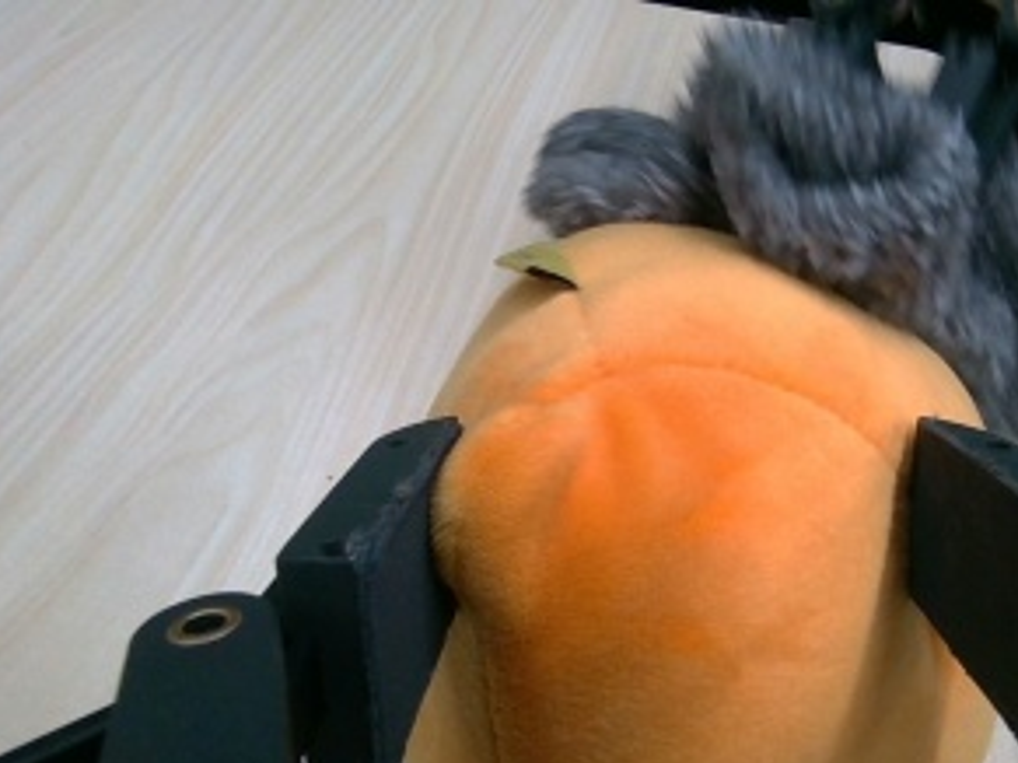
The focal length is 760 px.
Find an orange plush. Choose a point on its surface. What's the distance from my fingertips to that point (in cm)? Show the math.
Where the fingertips would meet: pixel (684, 470), depth ≈ 11.4 cm
Orange plush: pixel (683, 561), depth ≈ 8.2 cm
Ahead = object depth - fingertip depth = 8.2 - 11.4 = -3.2 cm
Right of the fingertips ≈ -0.3 cm
Down from the fingertips ≈ 0.8 cm
Total distance = √(ahead² + right² + down²) = √((-3.2)² + (-0.3)² + 0.8²) = 3.3 cm
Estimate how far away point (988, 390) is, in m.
0.15
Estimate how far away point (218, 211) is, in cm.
28.4
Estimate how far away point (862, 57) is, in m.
0.13
